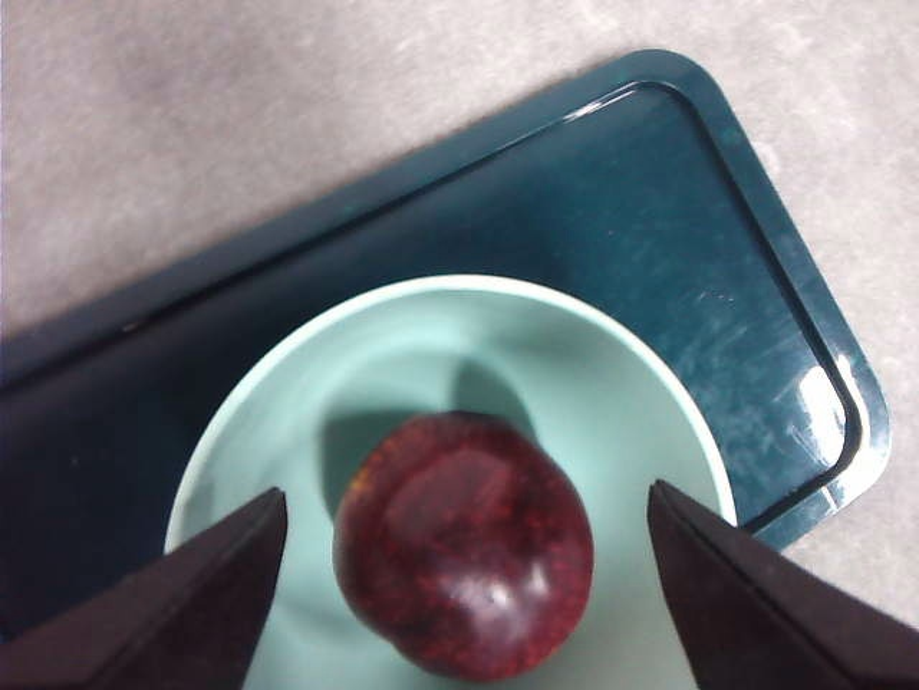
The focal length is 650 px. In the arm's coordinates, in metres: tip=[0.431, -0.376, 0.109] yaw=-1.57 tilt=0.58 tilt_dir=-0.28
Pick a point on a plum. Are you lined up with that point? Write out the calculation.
Plum: pixel (465, 544)
Spot straight below the gripper: (460, 499)
Offset right in the picture ≈ 0.001 m
Offset up in the picture ≈ -0.009 m
Picture right, in the arm's axes = (cos(yaw), sin(yaw)) = (cos(-1.57), sin(-1.57)) = (0.001, -1.000)
Picture up, in the arm's axes = (-sin(yaw), cos(yaw)) = (1.000, 0.001)
Move = offset right × picture right + offset up × picture up = 0.001 × (0.001, -1.000) + (-0.009) × (1.000, 0.001) = (-0.009, -0.001) m
New position = tip + move = (0.431, -0.376) + (-0.009, -0.001) = (0.422, -0.377) m
Length of the move = √((-0.009)² + (-0.001)²) = 0.009 m
Lined up (within 0.02 m)? 0.009 < 0.02, so yes
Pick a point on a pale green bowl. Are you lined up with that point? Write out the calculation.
Pale green bowl: pixel (631, 390)
Spot straight below the gripper: (460, 499)
Offset right in the picture ≈ 0.045 m
Offset up in the picture ≈ 0.025 m
Picture right, in the arm's axes = (cos(yaw), sin(yaw)) = (cos(-1.57), sin(-1.57)) = (0.001, -1.000)
Picture up, in the arm's axes = (-sin(yaw), cos(yaw)) = (1.000, 0.001)
Move = offset right × picture right + offset up × picture up = 0.045 × (0.001, -1.000) + 0.025 × (1.000, 0.001) = (0.025, -0.045) m
New position = tip + move = (0.431, -0.376) + (0.025, -0.045) = (0.456, -0.421) m
Length of the move = √(0.025² + (-0.045)²) = 0.051 m
Lined up (within 0.02 m)? 0.051 ≥ 0.02, so no
